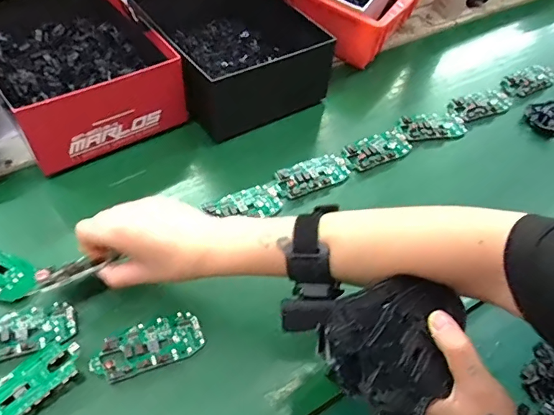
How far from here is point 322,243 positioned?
14.19 inches

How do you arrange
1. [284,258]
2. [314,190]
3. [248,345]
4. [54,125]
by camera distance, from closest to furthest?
1. [284,258]
2. [248,345]
3. [54,125]
4. [314,190]

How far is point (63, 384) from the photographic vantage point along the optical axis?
0.366 m

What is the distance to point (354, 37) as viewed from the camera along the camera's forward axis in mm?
667

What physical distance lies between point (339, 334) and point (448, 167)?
393 mm

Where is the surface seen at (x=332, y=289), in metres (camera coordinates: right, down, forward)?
(0.047, 0.070, 0.381)

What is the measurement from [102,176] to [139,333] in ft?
0.748

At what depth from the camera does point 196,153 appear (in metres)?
0.597

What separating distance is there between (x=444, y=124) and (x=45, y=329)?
1.799 ft

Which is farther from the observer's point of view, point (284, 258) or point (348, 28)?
point (348, 28)

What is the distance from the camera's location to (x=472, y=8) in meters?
0.861

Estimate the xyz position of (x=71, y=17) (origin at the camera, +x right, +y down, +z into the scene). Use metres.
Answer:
(-0.288, -0.266, 0.656)

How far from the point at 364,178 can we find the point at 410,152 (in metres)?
0.083

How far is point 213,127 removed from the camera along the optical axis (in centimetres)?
58.0

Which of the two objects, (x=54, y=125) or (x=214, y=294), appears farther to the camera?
(x=54, y=125)

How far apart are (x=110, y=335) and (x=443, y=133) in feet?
1.614

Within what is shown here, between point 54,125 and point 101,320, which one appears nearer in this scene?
point 101,320

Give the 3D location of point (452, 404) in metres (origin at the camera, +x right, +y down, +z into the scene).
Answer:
(0.122, 0.137, 0.308)

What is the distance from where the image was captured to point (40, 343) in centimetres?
39.5

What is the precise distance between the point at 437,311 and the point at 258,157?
35.0cm

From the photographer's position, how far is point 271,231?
0.376 meters

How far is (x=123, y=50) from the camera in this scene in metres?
0.626

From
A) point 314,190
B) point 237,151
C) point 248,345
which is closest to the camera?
point 248,345
